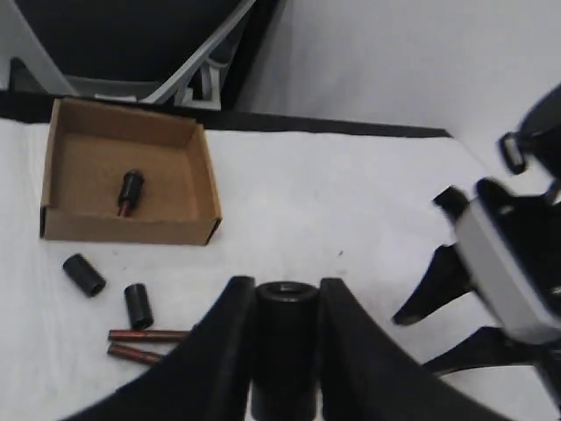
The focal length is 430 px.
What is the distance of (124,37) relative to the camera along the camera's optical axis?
774 millimetres

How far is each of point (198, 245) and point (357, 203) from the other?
0.258 metres

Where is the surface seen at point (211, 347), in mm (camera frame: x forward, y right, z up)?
(80, -13, -29)

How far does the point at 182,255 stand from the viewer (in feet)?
1.383

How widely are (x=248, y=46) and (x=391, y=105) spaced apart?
2.485 feet

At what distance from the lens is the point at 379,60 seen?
1074 millimetres

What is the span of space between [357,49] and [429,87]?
0.271m

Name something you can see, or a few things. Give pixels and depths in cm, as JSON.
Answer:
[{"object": "box", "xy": [202, 181], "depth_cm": 46.9}, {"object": "black sleeve", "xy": [284, 337], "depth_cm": 10.6}]

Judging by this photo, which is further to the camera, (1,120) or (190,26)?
(190,26)

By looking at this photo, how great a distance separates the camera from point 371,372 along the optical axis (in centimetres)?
7.2

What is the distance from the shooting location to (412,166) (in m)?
0.759

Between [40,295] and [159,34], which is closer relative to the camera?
[40,295]

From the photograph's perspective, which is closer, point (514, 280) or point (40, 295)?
point (514, 280)

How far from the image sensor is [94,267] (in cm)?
36.2

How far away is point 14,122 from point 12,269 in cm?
18.5

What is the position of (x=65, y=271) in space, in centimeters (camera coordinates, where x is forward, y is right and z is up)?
(35.5, -17.5, -6.5)

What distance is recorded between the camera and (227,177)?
536 mm

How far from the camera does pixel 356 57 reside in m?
1.149
